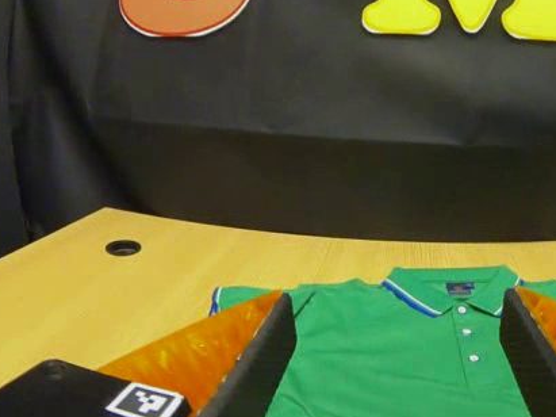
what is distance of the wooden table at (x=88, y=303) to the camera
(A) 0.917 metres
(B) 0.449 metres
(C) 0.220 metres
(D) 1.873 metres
B
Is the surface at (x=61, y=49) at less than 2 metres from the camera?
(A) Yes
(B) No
A
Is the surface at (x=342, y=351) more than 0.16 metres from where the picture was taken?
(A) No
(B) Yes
B
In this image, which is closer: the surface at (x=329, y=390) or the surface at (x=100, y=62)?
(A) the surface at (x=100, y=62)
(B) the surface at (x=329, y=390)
B
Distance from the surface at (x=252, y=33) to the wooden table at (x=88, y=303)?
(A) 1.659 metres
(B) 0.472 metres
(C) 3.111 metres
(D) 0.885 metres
B
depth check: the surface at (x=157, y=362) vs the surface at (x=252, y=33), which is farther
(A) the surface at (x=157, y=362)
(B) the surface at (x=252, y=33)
B
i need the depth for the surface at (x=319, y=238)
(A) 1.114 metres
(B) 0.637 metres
B
